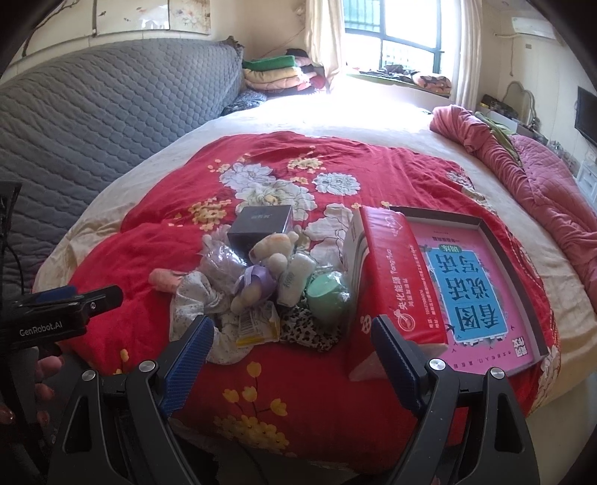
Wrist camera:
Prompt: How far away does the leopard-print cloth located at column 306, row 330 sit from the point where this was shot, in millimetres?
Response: ~225 millimetres.

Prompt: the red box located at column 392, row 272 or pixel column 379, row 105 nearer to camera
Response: The red box located at column 392, row 272.

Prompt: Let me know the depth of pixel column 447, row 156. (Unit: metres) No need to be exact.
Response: ~0.67 metres.

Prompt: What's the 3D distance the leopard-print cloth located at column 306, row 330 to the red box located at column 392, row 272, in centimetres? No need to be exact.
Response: ~10 centimetres.

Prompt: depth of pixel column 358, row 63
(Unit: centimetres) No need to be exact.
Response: ~228 centimetres.

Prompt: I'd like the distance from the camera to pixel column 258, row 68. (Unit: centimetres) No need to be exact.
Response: ~142 centimetres.

